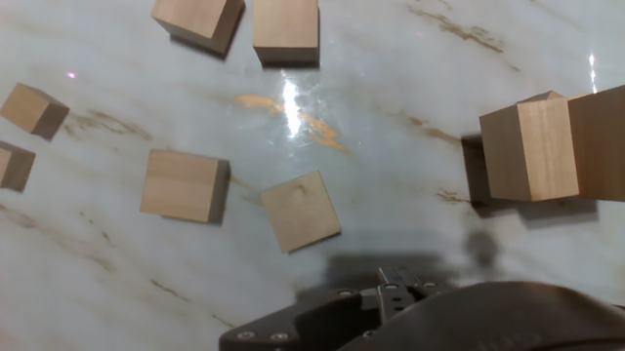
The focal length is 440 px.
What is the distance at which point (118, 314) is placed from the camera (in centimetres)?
37.5

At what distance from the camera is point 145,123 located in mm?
376

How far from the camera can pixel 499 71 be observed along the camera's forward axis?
38.3 cm

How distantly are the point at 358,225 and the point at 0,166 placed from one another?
0.29 m

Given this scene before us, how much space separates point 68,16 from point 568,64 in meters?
0.43

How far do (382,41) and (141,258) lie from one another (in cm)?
27.7

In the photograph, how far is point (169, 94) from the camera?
0.38 meters

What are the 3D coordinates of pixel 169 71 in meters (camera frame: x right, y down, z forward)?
(-0.127, -0.090, 0.377)

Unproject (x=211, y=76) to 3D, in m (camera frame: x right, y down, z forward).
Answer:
(-0.092, -0.086, 0.378)

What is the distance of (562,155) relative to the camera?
26.6 cm

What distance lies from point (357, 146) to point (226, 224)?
0.13 metres

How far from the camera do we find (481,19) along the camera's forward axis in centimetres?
38.2

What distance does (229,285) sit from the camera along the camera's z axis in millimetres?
378

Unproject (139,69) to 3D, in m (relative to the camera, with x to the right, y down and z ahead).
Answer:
(-0.152, -0.091, 0.376)

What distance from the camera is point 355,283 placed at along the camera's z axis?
38.0cm

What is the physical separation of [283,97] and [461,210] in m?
0.18

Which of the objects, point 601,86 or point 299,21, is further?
point 601,86

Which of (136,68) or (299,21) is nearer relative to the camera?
(299,21)

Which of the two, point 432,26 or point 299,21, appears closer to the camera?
point 299,21

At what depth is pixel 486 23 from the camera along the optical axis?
38.2 cm

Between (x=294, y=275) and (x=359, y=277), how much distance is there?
0.06 m
